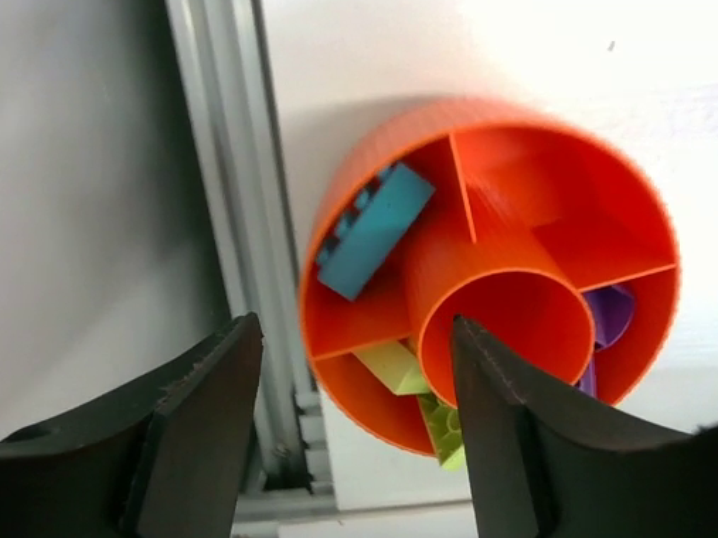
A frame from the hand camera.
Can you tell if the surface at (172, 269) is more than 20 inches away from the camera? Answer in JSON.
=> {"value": false}
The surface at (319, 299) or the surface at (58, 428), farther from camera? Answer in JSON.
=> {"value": "surface at (319, 299)"}
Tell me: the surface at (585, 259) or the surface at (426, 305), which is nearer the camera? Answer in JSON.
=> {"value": "surface at (426, 305)"}
